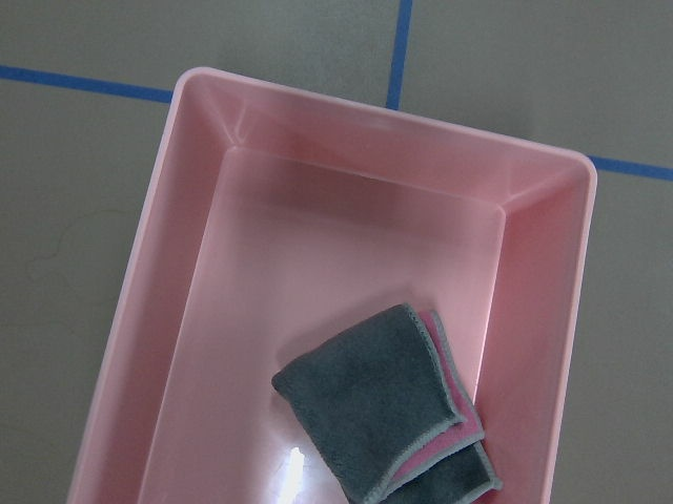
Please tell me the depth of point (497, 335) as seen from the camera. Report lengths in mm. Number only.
352
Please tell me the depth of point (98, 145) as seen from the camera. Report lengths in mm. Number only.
368
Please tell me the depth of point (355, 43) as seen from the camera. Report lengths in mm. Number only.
388
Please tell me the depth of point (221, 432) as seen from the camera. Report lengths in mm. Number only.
349
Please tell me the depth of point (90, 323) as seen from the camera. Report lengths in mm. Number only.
354
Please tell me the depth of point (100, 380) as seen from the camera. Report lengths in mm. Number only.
256
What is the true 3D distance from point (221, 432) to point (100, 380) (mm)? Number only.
119
